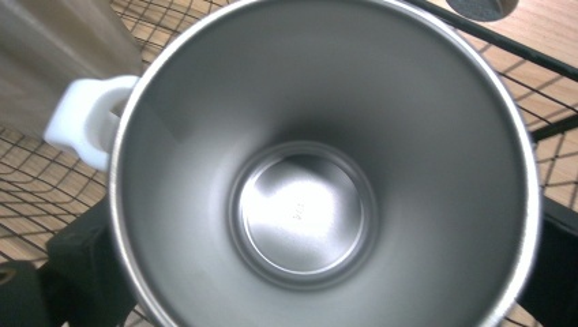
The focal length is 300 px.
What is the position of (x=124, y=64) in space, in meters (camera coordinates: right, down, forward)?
(-0.090, -0.054, 0.162)

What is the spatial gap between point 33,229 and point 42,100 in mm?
73

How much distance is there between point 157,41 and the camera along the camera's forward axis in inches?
7.36

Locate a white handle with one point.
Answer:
(85, 119)

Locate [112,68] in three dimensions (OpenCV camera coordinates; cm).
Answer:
(-9.2, -5.0, 15.5)

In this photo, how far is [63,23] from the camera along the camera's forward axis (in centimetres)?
12.3

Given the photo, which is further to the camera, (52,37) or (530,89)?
(530,89)

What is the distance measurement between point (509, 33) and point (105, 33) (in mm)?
236

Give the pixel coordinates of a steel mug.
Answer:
[321, 179]

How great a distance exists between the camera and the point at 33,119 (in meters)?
0.147

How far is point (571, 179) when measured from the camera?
0.538ft

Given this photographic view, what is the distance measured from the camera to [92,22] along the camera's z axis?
13.4 cm

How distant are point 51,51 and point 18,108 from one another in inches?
1.43

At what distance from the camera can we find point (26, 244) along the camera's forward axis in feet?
0.516

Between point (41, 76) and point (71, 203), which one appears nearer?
point (41, 76)

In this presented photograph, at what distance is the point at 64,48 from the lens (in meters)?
0.128

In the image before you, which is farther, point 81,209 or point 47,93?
point 81,209

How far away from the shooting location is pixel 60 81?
0.136 m

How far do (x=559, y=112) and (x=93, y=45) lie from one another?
254 millimetres
